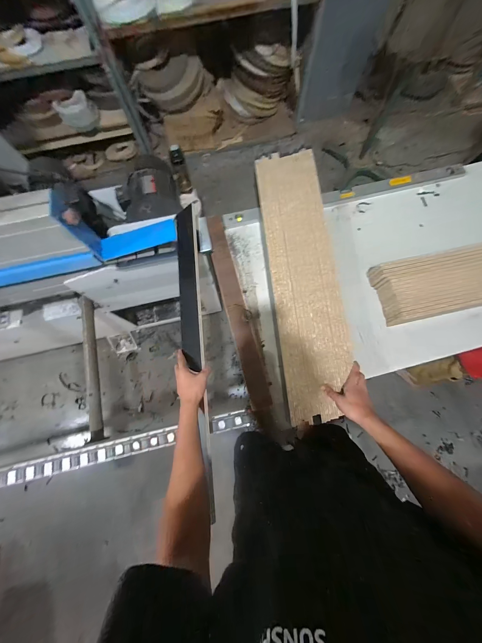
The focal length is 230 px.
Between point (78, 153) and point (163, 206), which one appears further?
point (78, 153)

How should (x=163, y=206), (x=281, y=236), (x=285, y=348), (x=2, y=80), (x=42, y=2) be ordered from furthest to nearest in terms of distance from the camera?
(x=2, y=80)
(x=42, y=2)
(x=163, y=206)
(x=281, y=236)
(x=285, y=348)

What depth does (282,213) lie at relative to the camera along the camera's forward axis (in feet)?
2.61

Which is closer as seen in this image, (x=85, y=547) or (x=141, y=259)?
(x=141, y=259)

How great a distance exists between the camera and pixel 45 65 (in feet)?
4.53

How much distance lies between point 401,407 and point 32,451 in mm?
2358

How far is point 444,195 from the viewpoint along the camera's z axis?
94.2cm

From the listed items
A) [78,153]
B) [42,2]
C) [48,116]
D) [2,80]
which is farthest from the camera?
[78,153]

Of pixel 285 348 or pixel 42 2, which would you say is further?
pixel 42 2

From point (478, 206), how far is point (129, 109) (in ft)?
6.83

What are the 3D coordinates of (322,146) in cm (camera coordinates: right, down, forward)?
(69.5, -149.5, 199.4)

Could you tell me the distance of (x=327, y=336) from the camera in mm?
719

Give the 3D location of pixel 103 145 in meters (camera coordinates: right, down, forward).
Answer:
(-1.087, -1.382, 1.835)

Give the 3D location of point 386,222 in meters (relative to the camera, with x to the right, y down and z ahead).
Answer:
(0.584, -0.398, 0.933)

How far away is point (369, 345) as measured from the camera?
0.79m

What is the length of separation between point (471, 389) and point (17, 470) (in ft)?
7.47

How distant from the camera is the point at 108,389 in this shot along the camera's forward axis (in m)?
1.54

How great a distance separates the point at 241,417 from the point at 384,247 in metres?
0.85

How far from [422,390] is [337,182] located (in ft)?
5.61

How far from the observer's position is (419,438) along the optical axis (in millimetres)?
1503

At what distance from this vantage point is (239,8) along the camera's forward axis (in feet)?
4.24

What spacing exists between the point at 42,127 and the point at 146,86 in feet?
2.51

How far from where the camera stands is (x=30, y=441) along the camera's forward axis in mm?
1452
